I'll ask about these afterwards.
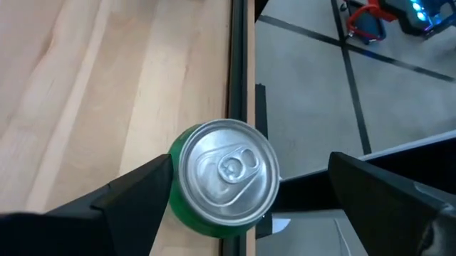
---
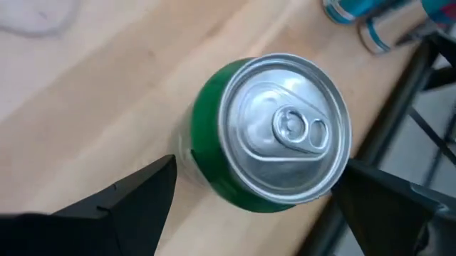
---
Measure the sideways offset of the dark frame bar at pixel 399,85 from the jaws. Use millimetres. From here, 202 mm right.
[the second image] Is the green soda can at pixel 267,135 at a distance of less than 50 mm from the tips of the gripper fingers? yes
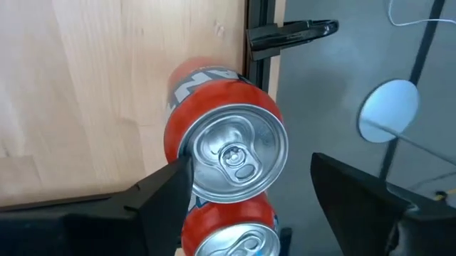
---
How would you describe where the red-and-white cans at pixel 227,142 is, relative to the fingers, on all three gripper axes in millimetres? 10 mm left, 7 mm up and 13 mm forward from the fingertips.
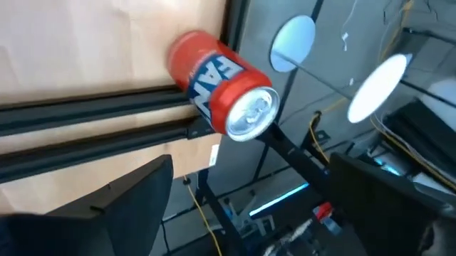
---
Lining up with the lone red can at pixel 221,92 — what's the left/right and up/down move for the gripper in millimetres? Slide 16 mm left and 7 mm up.
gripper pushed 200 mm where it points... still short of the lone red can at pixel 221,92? no
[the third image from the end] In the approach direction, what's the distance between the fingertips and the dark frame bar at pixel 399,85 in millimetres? About 190 mm, forward only.
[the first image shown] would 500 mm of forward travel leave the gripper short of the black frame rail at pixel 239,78 no
